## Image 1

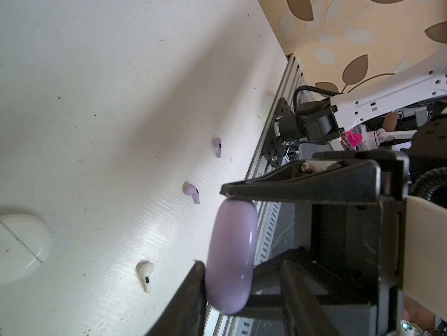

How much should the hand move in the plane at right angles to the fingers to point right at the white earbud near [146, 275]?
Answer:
left by 0.116 m; down by 0.125 m
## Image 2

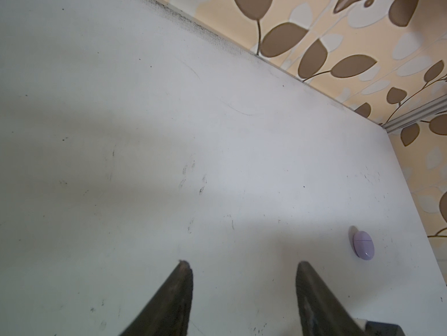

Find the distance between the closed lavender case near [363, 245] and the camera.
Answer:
0.363 m
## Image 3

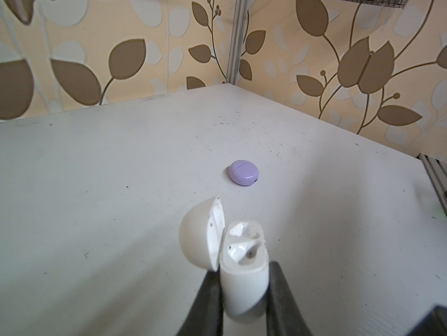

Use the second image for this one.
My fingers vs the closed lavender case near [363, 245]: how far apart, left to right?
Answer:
right by 0.224 m
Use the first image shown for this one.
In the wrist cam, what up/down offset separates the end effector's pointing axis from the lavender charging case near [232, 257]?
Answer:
up by 0.018 m
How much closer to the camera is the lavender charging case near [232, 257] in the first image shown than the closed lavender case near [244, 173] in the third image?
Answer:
0.225 m
